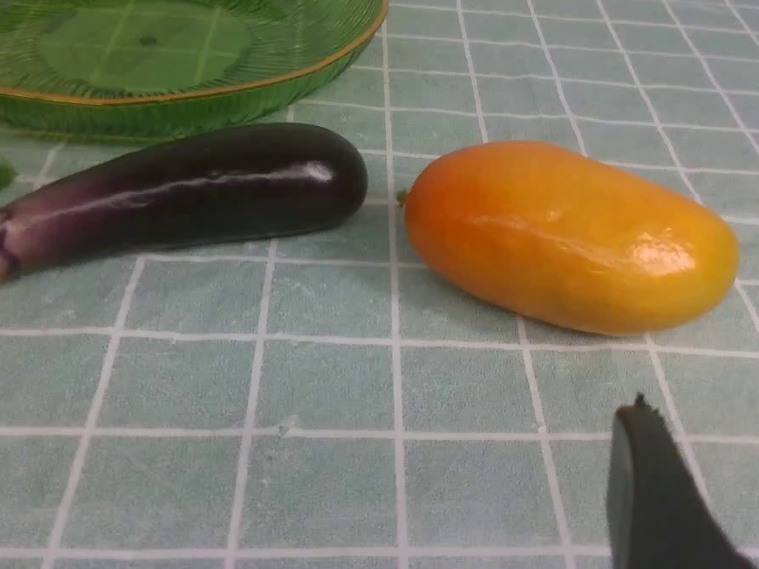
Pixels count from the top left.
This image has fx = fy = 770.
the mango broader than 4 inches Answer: No
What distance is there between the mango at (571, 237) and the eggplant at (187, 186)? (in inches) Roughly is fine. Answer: 6 inches
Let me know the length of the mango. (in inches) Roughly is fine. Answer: Roughly 5 inches at its longest.
